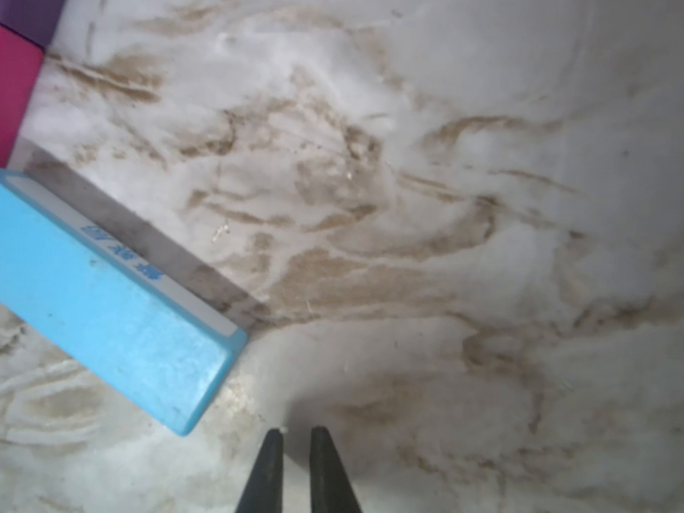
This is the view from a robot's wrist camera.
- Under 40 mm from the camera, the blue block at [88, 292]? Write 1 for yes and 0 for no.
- 0
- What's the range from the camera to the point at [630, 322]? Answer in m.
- 0.095 m
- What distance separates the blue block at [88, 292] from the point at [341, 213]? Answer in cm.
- 7.3 cm
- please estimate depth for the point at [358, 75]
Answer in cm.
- 8.9 cm
